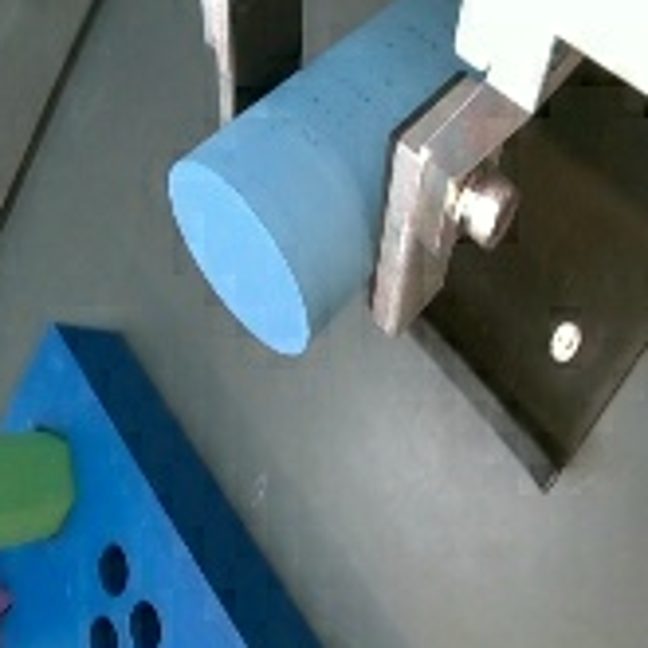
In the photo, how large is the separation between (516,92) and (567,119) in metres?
0.158

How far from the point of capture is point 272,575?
0.975ft

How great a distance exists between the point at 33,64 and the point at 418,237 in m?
0.337

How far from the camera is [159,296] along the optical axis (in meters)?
0.340

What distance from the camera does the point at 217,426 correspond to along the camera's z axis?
319mm

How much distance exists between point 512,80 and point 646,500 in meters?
0.176

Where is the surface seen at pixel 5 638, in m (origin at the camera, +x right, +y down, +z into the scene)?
(-0.172, 0.127, 0.317)

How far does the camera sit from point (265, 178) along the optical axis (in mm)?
122

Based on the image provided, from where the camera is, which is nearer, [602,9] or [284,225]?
[602,9]

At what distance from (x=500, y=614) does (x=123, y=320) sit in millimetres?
231

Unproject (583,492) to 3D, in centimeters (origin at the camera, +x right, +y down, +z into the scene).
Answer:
(9.9, 4.9, 24.1)

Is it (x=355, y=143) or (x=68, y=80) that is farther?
(x=68, y=80)

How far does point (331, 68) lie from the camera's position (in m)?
0.143

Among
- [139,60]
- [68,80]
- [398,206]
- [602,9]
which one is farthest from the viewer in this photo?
[68,80]

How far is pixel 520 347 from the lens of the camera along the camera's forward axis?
24.7 cm

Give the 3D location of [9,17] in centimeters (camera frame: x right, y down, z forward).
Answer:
(-18.9, -13.8, 35.9)

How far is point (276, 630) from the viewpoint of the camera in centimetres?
27.1

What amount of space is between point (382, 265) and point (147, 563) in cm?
19.4

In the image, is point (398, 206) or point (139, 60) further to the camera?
point (139, 60)

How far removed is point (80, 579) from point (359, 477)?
0.142 m

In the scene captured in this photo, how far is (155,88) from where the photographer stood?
34.7 cm

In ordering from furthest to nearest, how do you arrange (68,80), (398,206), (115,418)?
(68,80), (115,418), (398,206)

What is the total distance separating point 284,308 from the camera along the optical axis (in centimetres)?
12.8
